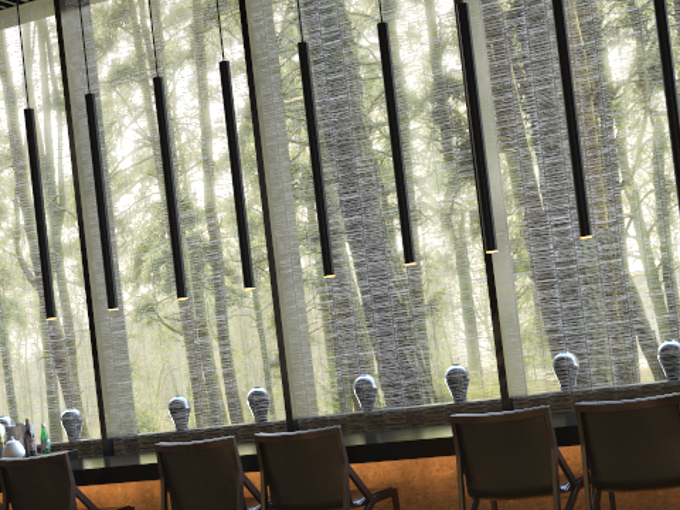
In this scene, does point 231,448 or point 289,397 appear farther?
point 289,397

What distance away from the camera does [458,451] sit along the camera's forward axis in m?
5.46

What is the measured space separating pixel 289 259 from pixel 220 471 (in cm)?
242

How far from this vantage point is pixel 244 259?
6921 mm

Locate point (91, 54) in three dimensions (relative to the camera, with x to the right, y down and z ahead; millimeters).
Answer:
(-1735, -1398, 9018)

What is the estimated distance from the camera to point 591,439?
5.20 metres

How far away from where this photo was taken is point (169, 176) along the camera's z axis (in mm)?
7173

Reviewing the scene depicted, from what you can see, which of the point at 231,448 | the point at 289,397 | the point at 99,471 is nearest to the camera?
the point at 231,448

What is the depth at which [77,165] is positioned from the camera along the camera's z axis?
354 inches

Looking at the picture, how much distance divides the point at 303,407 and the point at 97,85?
8.94 feet

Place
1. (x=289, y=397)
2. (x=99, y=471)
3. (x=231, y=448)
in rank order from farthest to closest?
(x=289, y=397)
(x=99, y=471)
(x=231, y=448)

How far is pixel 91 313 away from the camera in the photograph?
8.89 metres

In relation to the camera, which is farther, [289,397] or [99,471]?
[289,397]

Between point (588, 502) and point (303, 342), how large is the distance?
331 centimetres

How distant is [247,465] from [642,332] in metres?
14.6

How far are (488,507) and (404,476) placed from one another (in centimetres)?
48

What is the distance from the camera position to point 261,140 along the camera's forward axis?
8280 mm

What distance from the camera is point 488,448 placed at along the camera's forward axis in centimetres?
539

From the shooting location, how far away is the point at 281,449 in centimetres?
585

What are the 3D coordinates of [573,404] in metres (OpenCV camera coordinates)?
(1.38, 0.88, 7.30)

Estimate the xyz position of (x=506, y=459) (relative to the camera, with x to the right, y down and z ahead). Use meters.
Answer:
(0.72, 0.89, 5.37)

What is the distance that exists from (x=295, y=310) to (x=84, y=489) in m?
1.77
